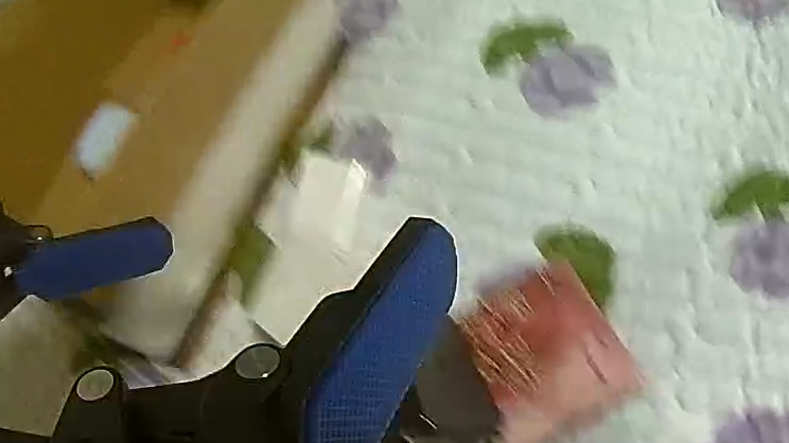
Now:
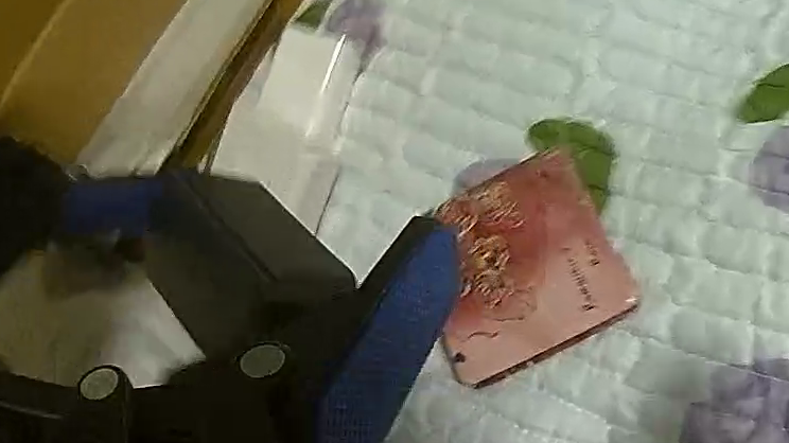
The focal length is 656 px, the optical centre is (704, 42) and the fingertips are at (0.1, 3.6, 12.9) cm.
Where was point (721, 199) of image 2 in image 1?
[706, 287]
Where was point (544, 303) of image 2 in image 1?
[564, 384]
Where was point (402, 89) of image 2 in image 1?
[420, 209]
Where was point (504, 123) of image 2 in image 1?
[518, 238]
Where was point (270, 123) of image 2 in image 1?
[308, 234]
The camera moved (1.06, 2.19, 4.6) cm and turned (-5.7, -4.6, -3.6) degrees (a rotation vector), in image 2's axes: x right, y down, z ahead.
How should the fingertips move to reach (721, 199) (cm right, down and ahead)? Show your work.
Match in image 1: (706, 287)
Lens distortion: small
Corrected for the turn = (706, 287) rotated by (5.7, 4.6, 3.6) degrees = (745, 217)
Shift in x = 745 - 721 = 24 px
Pixels from centre = 745 - 704 = 41 px
Depth = (focal length · move right - pixels from centre · move ahead) / shift = (656 · 1.06 - 41 · 4.6) / 24 = (695.36 - 188.6) / 24 = 506.76 / 24 = 21.1 cm
Right of the camera ≈ 0.5 cm
Down from the camera ≈ 5.2 cm
Offset = (right, down, depth) - fingertips = (0.5, 5.2, 21.1) - (0.1, 3.6, 12.9) = (0.4, 1.6, 8.2) cm
Between the fingers? no
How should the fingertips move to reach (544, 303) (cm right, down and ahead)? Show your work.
Match in image 1: (564, 384)
Lens distortion: too large to triangulate
Depth ≈ 19.4 cm
Right of the camera ≈ -5.1 cm
Down from the camera ≈ 8.4 cm
Offset = (right, down, depth) - fingertips = (-5.1, 8.4, 19.4) - (0.1, 3.6, 12.9) = (-5.2, 4.8, 6.5) cm
Between the fingers? no
